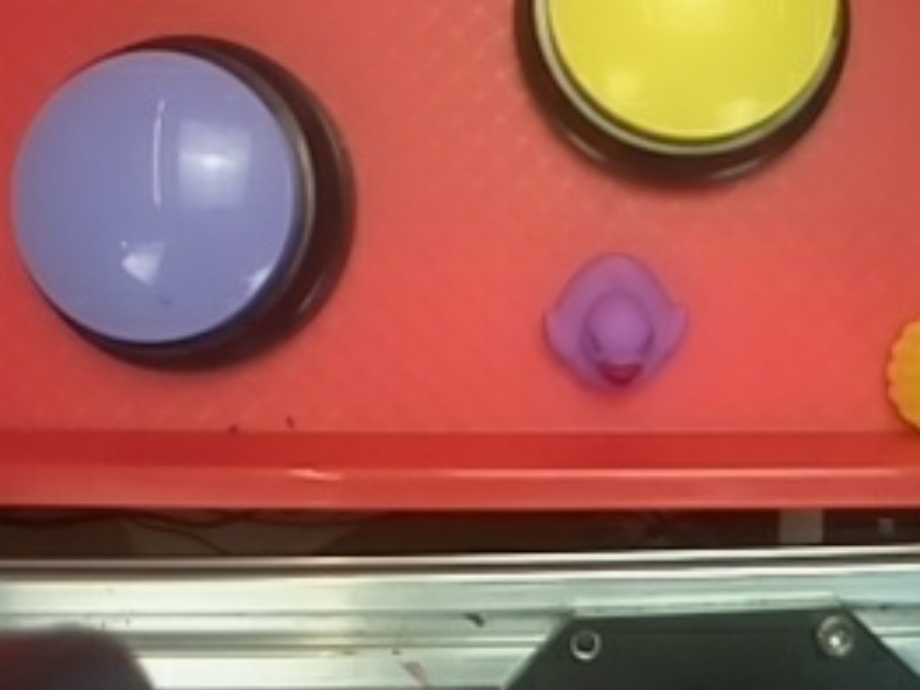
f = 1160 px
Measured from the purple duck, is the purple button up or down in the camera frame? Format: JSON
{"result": "up"}
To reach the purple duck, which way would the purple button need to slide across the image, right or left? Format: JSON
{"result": "right"}
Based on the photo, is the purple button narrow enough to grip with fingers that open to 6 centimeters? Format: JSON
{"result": false}
